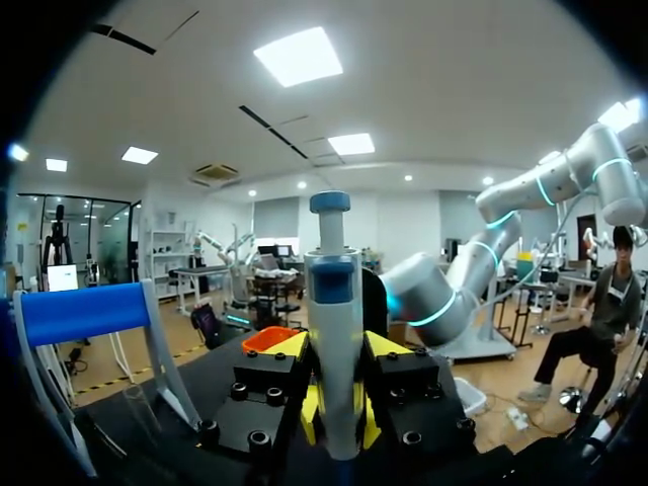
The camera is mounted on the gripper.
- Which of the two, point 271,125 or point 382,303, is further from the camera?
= point 271,125
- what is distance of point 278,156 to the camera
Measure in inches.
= 129.5
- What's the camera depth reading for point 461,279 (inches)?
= 13.5
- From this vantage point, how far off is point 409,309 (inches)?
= 12.9
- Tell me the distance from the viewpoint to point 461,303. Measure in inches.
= 12.5
